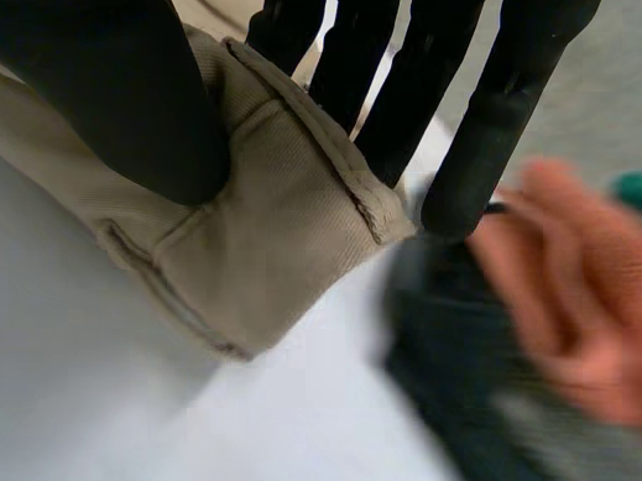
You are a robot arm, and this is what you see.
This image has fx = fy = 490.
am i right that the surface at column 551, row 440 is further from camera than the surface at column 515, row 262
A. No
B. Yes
A. No
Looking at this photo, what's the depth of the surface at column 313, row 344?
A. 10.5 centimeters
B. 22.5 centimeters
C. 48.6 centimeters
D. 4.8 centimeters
B. 22.5 centimeters
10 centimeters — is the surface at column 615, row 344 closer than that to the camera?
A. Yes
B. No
B. No
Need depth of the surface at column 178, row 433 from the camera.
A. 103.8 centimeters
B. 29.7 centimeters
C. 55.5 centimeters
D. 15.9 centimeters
D. 15.9 centimeters
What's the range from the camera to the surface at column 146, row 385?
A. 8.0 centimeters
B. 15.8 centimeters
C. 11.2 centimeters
B. 15.8 centimeters
